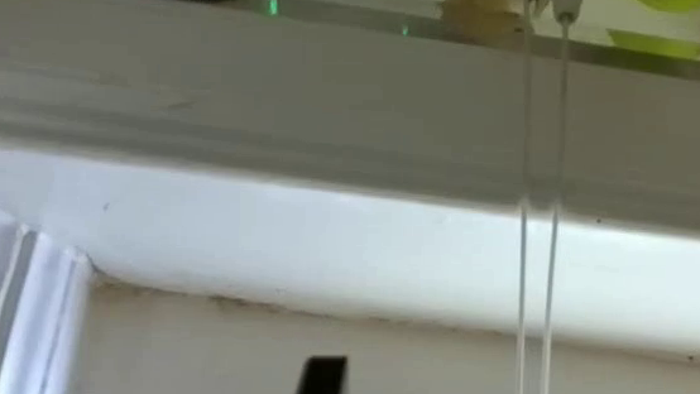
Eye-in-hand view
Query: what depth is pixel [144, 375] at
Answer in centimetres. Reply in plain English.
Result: Its depth is about 28.0 cm.
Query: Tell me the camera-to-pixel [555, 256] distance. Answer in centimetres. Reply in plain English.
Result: 24.5 cm.
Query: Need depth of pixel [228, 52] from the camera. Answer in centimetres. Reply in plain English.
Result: Pixel [228, 52] sits about 25.6 cm away.
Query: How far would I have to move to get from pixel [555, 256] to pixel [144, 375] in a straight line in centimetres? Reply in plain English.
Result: 12.7 cm or so.
